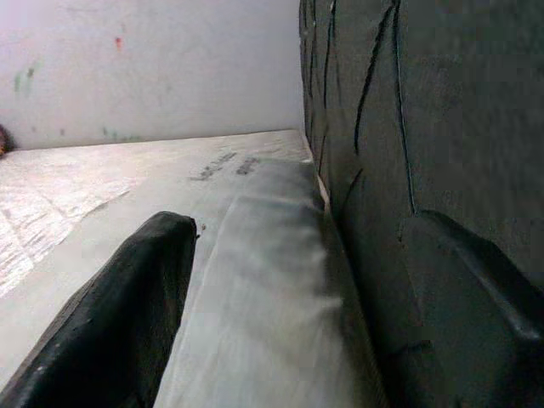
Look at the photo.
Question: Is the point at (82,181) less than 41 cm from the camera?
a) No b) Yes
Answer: a) No

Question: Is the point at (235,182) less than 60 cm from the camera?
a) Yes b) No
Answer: a) Yes

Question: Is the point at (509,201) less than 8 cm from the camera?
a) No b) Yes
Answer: a) No

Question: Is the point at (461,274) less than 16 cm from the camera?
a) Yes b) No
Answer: a) Yes

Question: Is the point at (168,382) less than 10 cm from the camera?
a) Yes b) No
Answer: b) No

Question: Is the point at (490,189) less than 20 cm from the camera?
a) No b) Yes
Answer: b) Yes

